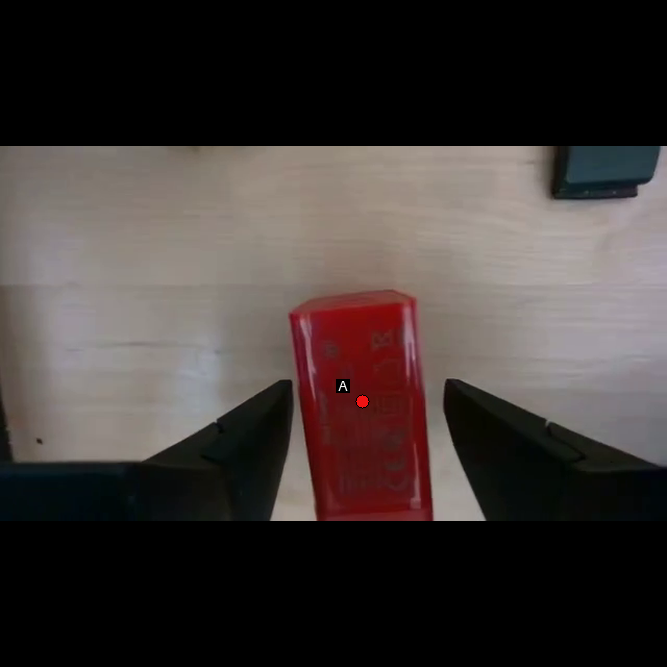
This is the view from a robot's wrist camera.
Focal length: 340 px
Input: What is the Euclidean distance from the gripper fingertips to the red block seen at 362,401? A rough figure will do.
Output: 4cm
